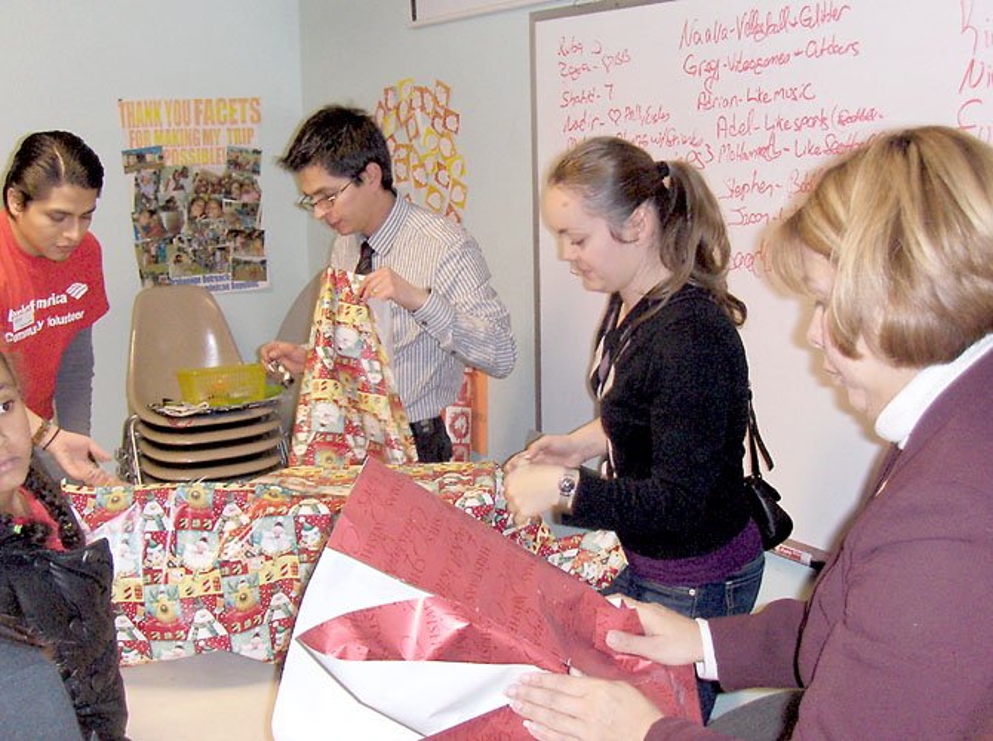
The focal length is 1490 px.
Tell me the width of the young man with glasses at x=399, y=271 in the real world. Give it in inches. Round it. 22 in
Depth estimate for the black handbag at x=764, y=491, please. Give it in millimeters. 2727 mm
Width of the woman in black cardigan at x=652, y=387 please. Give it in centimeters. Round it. 44 cm
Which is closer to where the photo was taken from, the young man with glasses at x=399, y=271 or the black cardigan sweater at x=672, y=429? the black cardigan sweater
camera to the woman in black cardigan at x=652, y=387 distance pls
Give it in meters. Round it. 2.55 m
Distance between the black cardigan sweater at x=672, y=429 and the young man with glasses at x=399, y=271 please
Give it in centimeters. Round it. 118 cm
